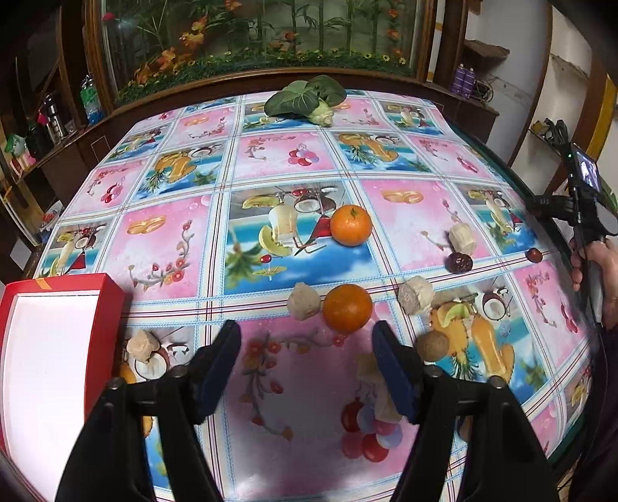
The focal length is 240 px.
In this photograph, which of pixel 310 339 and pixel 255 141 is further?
pixel 255 141

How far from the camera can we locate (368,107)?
0.419 m

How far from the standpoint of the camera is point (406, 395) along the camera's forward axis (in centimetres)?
6.8

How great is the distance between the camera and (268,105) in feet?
1.156

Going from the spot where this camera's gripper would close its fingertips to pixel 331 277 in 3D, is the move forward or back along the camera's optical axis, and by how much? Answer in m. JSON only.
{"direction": "forward", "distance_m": 0.055}

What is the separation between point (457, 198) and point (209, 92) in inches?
46.83

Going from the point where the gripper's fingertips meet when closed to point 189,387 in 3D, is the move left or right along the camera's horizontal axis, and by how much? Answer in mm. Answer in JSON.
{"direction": "left", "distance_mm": 39}

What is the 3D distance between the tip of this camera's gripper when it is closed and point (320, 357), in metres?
0.034

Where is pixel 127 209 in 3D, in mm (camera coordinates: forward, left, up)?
(236, 229, 67)

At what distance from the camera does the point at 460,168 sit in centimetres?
30.7

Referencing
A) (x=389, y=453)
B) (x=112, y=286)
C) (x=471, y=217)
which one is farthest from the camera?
(x=471, y=217)

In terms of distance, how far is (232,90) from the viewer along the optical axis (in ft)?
2.991

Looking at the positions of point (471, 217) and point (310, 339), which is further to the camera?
point (471, 217)

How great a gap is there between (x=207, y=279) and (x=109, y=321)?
0.295 ft

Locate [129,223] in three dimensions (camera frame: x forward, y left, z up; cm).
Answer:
(22.0, 20.6, 4.4)

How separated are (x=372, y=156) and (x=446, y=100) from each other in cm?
126.6

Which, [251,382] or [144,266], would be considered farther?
[144,266]

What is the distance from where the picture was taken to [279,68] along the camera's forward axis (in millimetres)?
894

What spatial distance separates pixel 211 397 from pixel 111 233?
10.20 inches

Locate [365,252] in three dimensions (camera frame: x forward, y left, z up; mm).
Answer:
(200, -51, 7)

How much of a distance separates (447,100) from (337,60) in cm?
67.1

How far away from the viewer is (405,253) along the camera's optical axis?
0.657 ft

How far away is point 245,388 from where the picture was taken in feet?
0.437

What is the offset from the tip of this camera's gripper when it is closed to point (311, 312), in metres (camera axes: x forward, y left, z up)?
(0.030, -0.004, 0.000)

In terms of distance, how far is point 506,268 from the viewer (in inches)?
7.57

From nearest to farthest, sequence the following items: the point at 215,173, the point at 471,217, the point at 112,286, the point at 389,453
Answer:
the point at 389,453
the point at 112,286
the point at 471,217
the point at 215,173

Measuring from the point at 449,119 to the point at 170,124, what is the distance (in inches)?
26.55
